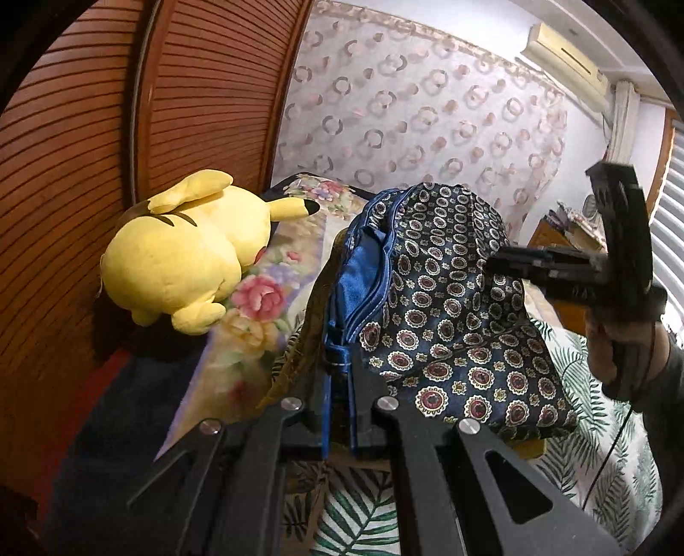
Of the spot at x=532, y=108 and the spot at x=165, y=264, the one nearer the lens is the spot at x=165, y=264.
The z-distance from the camera to the spot at x=152, y=360 is 14.2 in.
The image puts the spot at x=488, y=363 at a depth of 5.6 in.
Of the pair the spot at x=527, y=265 and the spot at x=512, y=224, the one farther out is the spot at x=512, y=224.
